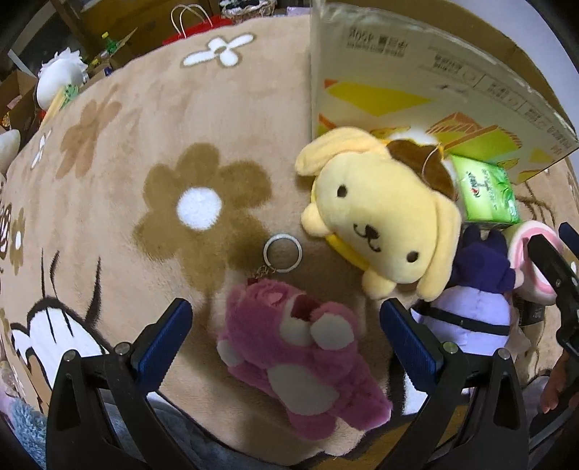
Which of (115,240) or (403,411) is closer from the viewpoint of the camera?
(403,411)

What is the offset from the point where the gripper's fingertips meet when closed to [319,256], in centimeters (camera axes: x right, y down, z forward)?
(2.2, -2.2, 1.2)

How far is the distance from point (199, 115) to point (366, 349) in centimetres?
23.1

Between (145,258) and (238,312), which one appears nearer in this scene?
(238,312)

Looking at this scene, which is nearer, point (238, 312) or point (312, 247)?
point (238, 312)

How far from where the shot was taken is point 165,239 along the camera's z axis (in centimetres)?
14.8

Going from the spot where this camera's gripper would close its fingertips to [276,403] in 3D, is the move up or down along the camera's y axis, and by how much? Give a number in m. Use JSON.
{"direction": "down", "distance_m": 0.082}

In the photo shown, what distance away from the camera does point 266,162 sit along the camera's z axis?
0.16 m

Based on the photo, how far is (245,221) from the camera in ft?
0.49

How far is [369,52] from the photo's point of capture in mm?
64

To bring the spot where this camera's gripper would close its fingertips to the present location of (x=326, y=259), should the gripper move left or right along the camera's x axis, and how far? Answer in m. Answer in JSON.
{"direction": "right", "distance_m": 0.026}

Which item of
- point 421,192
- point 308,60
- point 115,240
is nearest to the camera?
point 421,192

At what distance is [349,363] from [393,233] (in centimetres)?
6.4

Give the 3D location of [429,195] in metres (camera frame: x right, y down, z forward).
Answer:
(0.068, -0.019, 0.089)

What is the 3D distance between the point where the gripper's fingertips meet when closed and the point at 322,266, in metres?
0.03

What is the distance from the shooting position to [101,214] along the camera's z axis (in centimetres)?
15.4

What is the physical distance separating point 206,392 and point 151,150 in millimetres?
205

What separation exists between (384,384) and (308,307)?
9.6 cm

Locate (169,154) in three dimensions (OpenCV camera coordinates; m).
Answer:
(-0.099, -0.069, 0.162)

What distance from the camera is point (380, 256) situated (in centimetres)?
10.2

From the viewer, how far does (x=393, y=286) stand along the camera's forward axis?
111 millimetres

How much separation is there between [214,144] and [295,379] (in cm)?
17.1

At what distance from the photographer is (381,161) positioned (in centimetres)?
9.8

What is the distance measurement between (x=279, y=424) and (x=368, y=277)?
0.13 metres

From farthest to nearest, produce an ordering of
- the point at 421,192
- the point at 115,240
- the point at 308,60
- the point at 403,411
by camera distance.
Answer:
the point at 308,60 > the point at 115,240 > the point at 403,411 > the point at 421,192

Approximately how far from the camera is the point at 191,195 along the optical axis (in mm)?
154

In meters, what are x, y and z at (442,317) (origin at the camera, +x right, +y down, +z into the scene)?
(0.097, 0.051, 0.107)
